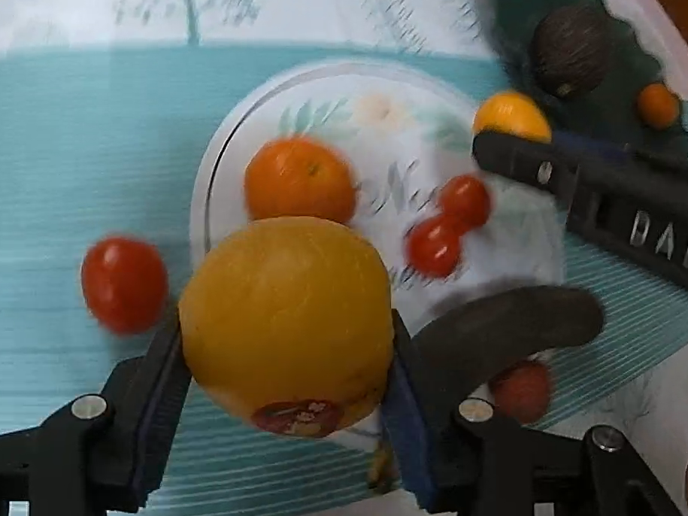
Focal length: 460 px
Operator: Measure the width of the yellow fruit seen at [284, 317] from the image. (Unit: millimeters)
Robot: approximately 46 mm
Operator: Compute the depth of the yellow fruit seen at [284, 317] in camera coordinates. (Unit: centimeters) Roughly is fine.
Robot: approximately 9 cm
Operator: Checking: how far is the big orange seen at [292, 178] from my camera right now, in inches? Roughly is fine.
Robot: approximately 7 in
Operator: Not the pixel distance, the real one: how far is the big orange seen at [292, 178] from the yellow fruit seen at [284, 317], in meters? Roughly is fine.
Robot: approximately 0.08 m
